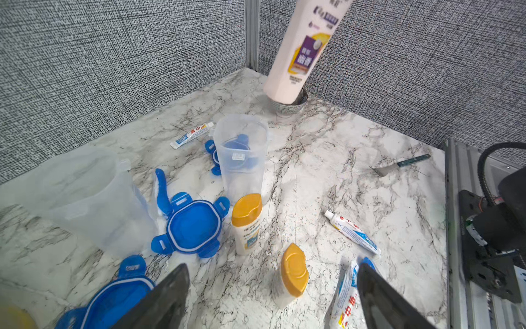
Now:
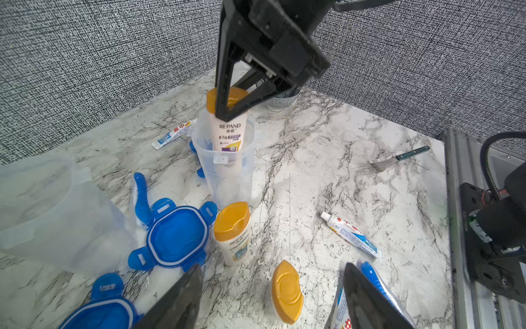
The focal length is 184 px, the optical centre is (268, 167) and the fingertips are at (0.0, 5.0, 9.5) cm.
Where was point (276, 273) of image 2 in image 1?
[285, 253]
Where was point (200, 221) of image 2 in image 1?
[214, 214]
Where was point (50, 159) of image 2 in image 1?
[95, 151]
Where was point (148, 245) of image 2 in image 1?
[168, 233]
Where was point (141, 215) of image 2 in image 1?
[162, 206]
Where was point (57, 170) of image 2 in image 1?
[90, 163]
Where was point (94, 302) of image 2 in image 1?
[122, 279]
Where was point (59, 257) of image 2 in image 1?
[98, 235]
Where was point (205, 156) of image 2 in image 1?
[224, 153]
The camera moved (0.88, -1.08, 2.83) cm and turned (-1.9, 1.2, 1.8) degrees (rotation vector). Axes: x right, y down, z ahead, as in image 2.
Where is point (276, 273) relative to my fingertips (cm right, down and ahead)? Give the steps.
Same point in image 1: (285, 253)
Lens distortion: small
Corrected for the turn = (285, 253) rotated by (1.9, -1.2, -1.8) degrees = (283, 245)
Shift in y = 245 - 273 = -28 px
Pixels from centre = 245 - 167 = 78 px
Depth = (focal length · move down - pixels from centre · move ahead) / shift = (184 · (-1.08) - 78 · 2.83) / (-28) = (-198.72 - 220.74) / (-28) = -419.46 / (-28) = 15.0 cm
Right of the camera ≈ 0.6 cm
Down from the camera ≈ 8.1 cm
From the fingertips = (right, down, depth) - fingertips = (0.6, 8.1, 15.0) - (0.0, 5.0, 9.5) = (0.6, 3.1, 5.5) cm
Between the fingers? no
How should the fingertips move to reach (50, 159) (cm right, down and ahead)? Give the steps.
Same point in image 1: (95, 151)
Lens distortion: small
Corrected for the turn = (95, 151) rotated by (1.9, -1.2, -1.8) degrees = (87, 150)
Shift in x = 87 - 50 = 37 px
Pixels from centre = 87 - 268 = -181 px
Depth = (focal length · move right - pixels from centre · move ahead) / shift = (184 · 0.88 - (-181) · 2.83) / 37 = (161.92 - (-512.23)) / 37 = 674.15 / 37 = 18.2 cm
Right of the camera ≈ -21.7 cm
Down from the camera ≈ -0.7 cm
From the fingertips = (right, down, depth) - fingertips = (-21.7, -0.7, 18.2) - (0.0, 5.0, 9.5) = (-21.7, -5.7, 8.7) cm
Between the fingers? no
